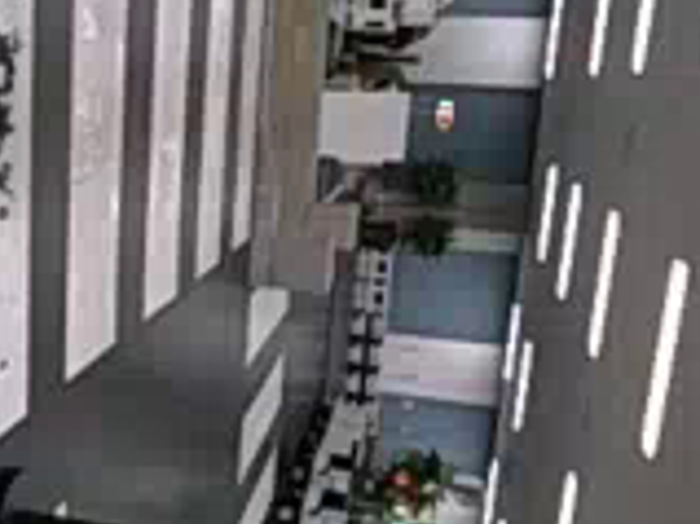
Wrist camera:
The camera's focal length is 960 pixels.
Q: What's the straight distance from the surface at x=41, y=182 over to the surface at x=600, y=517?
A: Around 5.95 m.
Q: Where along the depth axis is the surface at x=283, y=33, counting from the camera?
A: Around 6.91 m.
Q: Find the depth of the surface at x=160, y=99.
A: Close to 4.10 m.
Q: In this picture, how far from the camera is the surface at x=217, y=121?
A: Its depth is about 5.25 m.
